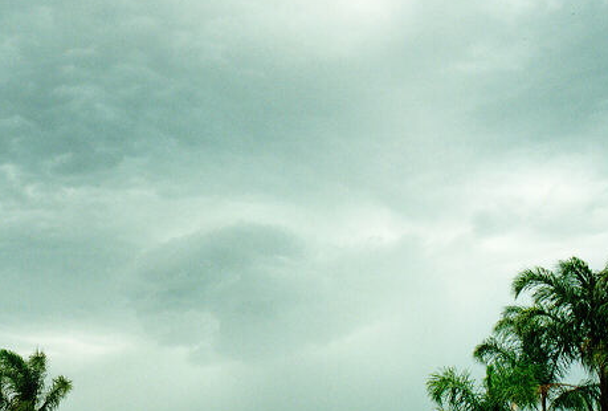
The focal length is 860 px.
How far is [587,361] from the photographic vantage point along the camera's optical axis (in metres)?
33.8

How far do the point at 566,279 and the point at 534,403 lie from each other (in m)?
5.33

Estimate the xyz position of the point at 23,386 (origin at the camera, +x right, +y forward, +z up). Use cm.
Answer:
(-1584, 4948, -1021)

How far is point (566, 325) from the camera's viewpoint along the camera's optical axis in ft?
113

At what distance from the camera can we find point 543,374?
35.1 m

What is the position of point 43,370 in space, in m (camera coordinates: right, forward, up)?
(-14.95, 50.23, -9.46)

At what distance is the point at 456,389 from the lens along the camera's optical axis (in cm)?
3683

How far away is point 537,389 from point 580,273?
5030 mm

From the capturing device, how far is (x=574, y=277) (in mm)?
34484

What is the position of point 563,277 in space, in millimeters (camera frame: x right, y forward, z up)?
(10485, 34501, -2917)

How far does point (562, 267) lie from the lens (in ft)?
113

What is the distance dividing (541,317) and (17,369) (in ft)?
98.7

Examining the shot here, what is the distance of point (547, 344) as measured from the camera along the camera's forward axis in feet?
115

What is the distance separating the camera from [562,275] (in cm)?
3456

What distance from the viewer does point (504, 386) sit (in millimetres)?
35201
